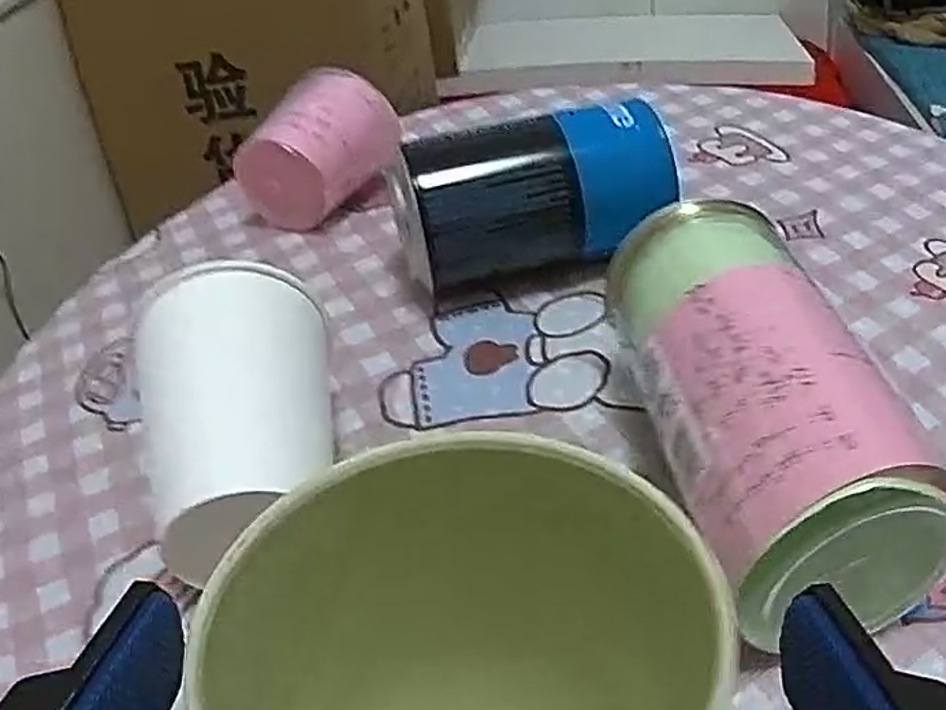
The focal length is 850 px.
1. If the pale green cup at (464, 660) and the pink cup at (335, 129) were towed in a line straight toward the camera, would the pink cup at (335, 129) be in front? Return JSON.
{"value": "no"}
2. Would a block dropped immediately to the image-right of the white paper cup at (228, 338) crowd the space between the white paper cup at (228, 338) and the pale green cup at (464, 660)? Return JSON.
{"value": "yes"}
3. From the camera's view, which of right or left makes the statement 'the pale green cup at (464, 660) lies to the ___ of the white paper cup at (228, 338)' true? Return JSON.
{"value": "right"}
